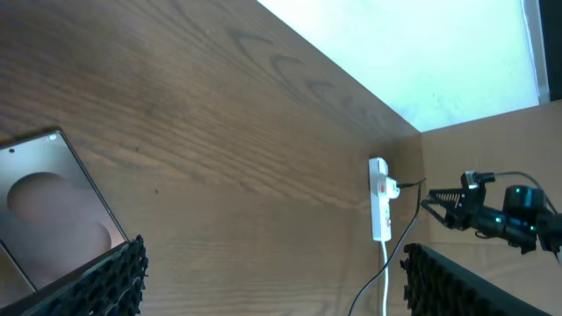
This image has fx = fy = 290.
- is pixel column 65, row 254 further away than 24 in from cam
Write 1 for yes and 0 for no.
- 0
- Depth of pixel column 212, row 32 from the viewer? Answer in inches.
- 17 in.
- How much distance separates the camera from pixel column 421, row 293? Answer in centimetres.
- 9 cm.
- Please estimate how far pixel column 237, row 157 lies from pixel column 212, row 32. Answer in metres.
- 0.20 m.
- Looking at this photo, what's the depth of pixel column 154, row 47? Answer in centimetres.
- 36 cm.
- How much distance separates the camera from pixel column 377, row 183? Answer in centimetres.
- 71 cm.
